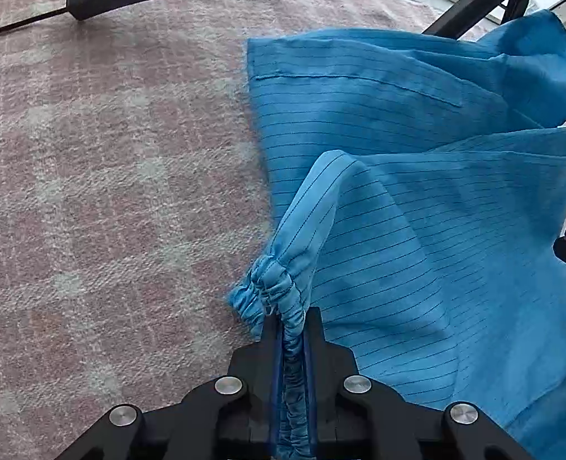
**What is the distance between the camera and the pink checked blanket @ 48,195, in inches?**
About 5.1in.

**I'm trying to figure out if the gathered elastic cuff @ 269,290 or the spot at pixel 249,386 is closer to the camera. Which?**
Looks like the spot at pixel 249,386.

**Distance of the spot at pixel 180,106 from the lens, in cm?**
The spot at pixel 180,106 sits about 16.8cm away.

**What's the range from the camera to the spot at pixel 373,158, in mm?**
Looks like 156mm.

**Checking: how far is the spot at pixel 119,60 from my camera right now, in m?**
Close to 0.158m.

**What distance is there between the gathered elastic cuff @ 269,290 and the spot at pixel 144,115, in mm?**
Just about 113mm.

